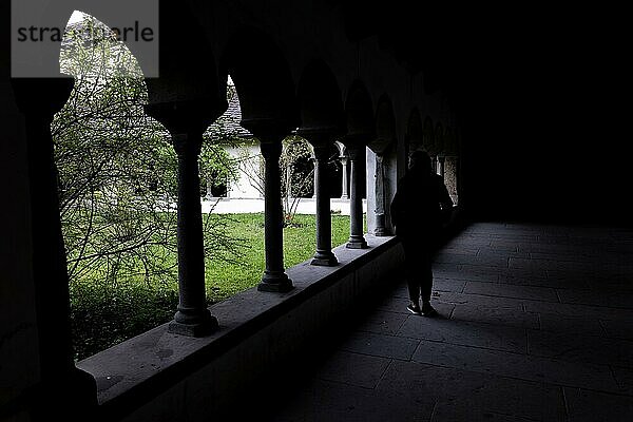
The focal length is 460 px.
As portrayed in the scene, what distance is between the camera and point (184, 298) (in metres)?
2.48

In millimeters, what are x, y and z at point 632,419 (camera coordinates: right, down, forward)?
(1642, 1083, 2367)

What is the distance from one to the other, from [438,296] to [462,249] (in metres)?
2.94

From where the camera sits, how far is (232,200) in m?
15.6

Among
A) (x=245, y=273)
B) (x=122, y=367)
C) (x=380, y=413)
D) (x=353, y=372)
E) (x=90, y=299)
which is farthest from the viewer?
(x=245, y=273)

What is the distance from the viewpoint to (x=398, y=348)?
3.34 m

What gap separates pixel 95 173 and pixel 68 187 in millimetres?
219

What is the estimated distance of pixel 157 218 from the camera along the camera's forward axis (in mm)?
3928

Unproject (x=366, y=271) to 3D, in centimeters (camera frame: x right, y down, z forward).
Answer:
(52, 63, 472)

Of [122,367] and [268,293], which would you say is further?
[268,293]

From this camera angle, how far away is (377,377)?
9.46 ft

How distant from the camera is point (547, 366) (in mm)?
3010

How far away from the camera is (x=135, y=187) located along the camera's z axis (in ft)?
12.2

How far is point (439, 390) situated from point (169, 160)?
2.70 meters

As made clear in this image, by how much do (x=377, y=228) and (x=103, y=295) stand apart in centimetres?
329

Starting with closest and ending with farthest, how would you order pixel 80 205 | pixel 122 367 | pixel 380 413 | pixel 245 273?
pixel 122 367 < pixel 380 413 < pixel 80 205 < pixel 245 273

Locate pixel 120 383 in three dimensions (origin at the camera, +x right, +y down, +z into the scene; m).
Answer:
(-0.80, 0.70, 1.86)

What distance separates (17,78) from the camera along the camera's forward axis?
1.47 meters

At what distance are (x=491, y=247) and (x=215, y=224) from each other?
5.10 metres

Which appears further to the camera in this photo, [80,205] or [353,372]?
[80,205]

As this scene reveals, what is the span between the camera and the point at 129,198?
3744 mm

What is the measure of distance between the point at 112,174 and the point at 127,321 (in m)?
1.65

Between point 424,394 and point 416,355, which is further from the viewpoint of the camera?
point 416,355
